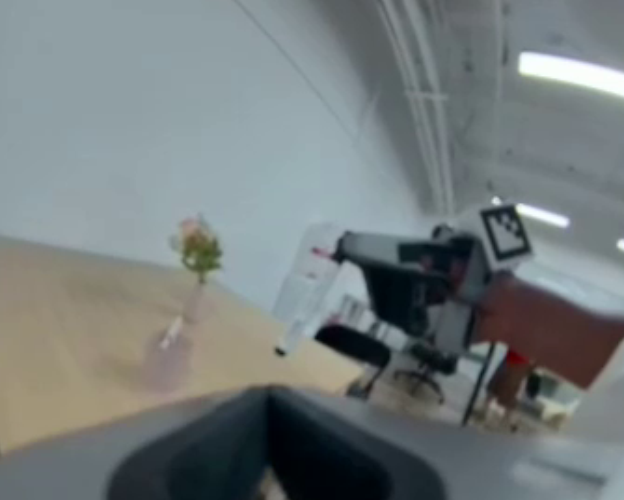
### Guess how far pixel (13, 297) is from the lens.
It's about 408 millimetres away.

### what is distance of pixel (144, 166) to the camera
1035 millimetres from the camera.

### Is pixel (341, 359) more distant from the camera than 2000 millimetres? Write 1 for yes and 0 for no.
0

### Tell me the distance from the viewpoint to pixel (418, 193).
Depth: 4852 millimetres.

